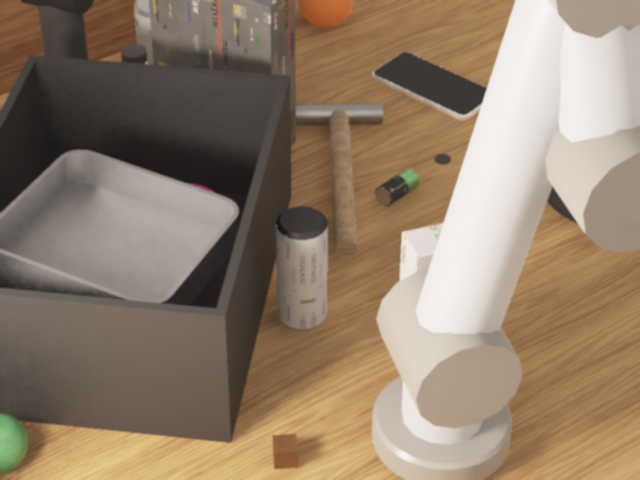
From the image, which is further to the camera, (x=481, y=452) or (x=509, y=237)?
(x=481, y=452)

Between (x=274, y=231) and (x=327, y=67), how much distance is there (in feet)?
1.330

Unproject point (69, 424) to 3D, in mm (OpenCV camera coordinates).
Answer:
(-250, 184, 1513)

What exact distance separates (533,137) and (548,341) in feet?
1.390

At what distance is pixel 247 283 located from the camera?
1.511m

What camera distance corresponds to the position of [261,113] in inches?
67.73

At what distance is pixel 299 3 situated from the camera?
6.798 feet

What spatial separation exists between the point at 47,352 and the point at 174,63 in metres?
0.499

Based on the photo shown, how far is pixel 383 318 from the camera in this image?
56.59 inches

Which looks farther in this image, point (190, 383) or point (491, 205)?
point (190, 383)

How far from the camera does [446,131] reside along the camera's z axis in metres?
1.904

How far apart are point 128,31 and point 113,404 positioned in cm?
99.8

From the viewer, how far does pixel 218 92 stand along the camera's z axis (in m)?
1.710

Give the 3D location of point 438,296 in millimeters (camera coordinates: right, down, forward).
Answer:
(106, 51, 1357)

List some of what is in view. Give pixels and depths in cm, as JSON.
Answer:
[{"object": "can", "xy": [301, 267], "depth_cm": 156.2}, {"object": "phone", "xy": [432, 85], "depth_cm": 196.8}]

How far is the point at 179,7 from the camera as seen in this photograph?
1768 mm

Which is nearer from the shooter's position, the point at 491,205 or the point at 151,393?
the point at 491,205

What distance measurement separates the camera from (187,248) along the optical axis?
62.23 inches
